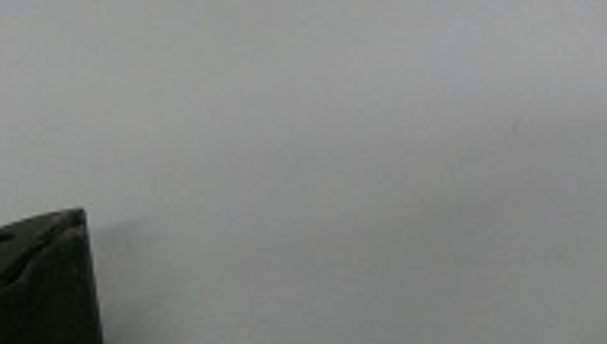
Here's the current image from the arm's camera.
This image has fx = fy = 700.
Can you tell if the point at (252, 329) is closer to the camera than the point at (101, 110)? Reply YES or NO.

YES

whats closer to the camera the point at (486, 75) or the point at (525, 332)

The point at (525, 332)

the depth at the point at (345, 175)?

4.6 inches

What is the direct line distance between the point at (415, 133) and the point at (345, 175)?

0.6 inches

